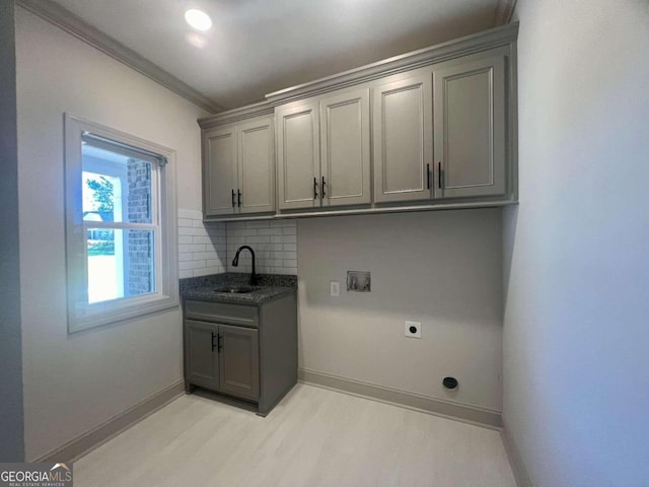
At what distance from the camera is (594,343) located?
29.5 inches

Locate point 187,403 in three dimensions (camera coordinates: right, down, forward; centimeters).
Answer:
(-117, 135, 216)

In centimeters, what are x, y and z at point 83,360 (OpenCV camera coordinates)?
(-155, 75, 164)

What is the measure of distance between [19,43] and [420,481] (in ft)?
10.7

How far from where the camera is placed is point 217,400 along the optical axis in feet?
7.18

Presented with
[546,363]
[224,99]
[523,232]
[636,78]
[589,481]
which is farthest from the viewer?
[224,99]

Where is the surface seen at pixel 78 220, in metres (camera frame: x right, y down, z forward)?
(-1.57, -0.15, 1.62)

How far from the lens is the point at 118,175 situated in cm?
200

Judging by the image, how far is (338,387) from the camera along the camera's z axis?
2.31 metres

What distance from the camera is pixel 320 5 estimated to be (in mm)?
1492

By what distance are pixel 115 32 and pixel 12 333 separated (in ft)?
6.31

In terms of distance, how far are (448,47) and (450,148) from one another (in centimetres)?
61

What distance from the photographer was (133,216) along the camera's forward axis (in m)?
2.07

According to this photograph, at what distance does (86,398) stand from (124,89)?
215 centimetres

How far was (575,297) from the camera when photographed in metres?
0.85

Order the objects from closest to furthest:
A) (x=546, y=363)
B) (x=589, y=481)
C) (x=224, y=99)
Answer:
1. (x=589, y=481)
2. (x=546, y=363)
3. (x=224, y=99)

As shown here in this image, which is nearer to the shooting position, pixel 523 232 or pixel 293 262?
pixel 523 232

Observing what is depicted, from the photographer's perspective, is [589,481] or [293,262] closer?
[589,481]

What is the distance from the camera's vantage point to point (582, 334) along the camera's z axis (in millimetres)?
811

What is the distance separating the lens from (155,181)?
7.16 ft

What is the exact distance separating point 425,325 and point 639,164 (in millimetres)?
1667

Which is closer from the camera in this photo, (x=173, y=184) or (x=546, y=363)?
(x=546, y=363)

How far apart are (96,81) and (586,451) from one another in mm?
3066
